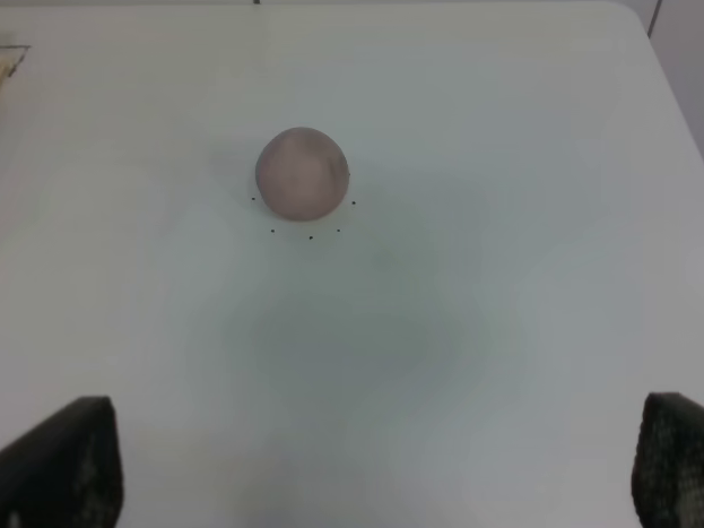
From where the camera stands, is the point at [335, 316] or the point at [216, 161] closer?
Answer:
Looking at the point at [335, 316] and the point at [216, 161], what sits nearer the lens is the point at [335, 316].
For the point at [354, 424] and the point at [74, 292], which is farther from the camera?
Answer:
Comparing how far the point at [354, 424] and the point at [74, 292] are from the camera, the farther is the point at [74, 292].
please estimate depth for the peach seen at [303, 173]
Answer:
Looking through the camera, the peach seen at [303, 173] is about 45.7 centimeters away.
